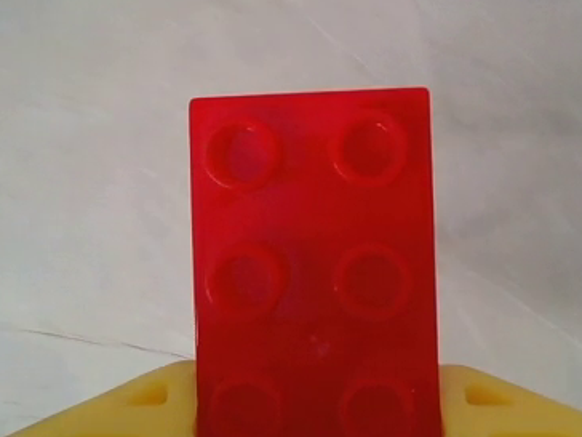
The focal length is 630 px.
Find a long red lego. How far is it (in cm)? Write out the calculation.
Location: (320, 426)
Opposite edges: (197, 321), (436, 316)
Size in pixels = sqrt((436 - 197)^2 + (321 - 316)^2) = 239 px
Physical size ≈ 2.9 cm
Depth = focal length * physical size / size in pixels = 630 * 2.9 / 239 = 7.6 cm
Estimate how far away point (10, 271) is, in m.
0.227
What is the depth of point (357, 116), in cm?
7.7
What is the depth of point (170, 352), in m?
0.202
